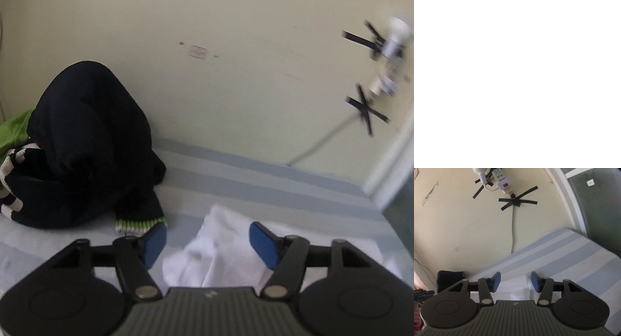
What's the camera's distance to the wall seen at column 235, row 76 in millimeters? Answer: 456 millimeters
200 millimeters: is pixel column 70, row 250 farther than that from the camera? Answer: no
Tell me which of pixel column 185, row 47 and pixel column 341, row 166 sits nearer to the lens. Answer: pixel column 185, row 47
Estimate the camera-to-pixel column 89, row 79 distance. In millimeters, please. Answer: 256 millimeters
